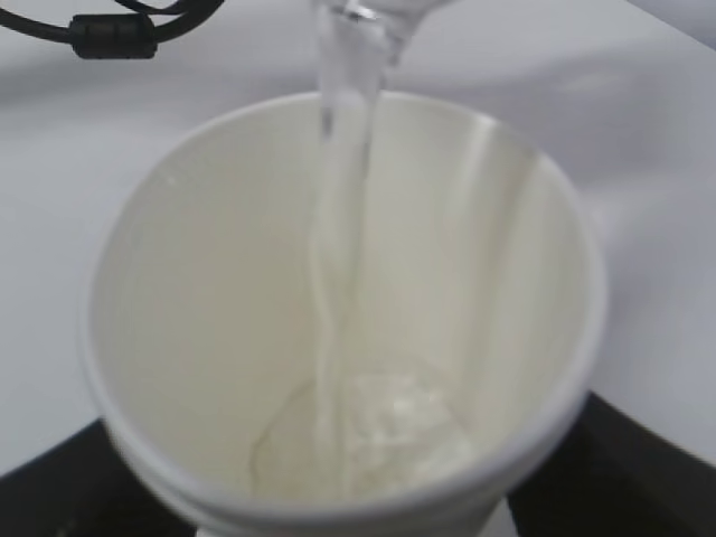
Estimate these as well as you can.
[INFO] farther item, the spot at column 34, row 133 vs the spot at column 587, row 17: The spot at column 587, row 17
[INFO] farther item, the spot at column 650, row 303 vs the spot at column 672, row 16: The spot at column 672, row 16
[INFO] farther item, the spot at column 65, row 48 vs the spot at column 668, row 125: The spot at column 65, row 48
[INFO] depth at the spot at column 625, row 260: 22.9 cm
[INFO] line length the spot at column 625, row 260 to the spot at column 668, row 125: 11.0 cm
